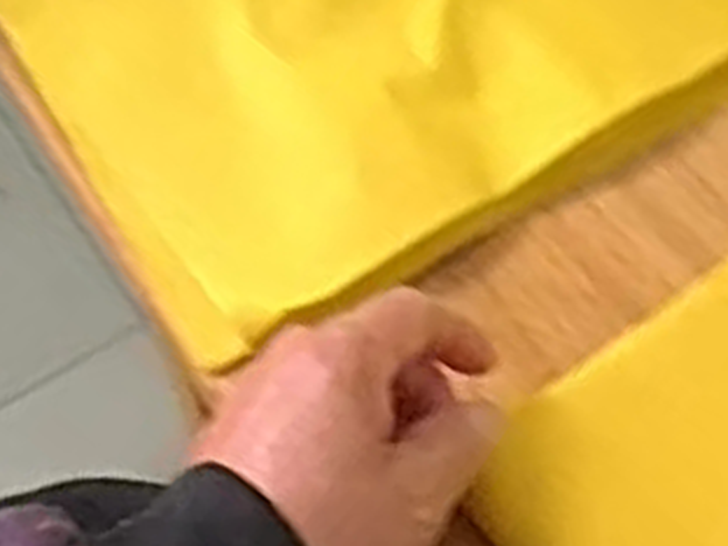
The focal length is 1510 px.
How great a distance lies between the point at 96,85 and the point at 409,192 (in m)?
0.13

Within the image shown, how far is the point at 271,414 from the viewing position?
399mm

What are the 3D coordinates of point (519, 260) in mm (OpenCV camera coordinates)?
(52, -4, 505)

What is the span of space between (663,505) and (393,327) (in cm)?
9.6

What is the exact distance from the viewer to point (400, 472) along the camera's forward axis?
393 millimetres

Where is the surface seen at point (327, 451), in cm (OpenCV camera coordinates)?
(-0.9, 4.5, 38.5)

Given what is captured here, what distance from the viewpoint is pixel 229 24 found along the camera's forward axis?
0.55 m

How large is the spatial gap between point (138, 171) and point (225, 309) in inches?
2.73

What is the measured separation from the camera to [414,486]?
1.292ft

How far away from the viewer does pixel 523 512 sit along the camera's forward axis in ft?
1.44

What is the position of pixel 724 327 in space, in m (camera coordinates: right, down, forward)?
(0.111, 0.017, 0.469)

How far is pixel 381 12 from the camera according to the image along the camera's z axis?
0.55 meters

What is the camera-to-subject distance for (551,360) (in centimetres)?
48.5

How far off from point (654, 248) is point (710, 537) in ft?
0.36

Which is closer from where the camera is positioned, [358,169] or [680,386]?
[680,386]

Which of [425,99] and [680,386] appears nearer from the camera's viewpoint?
[680,386]

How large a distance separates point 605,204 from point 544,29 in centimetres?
7.1

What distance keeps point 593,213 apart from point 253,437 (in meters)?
0.17

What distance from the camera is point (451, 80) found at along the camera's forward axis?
0.53m

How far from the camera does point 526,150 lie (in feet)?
1.70
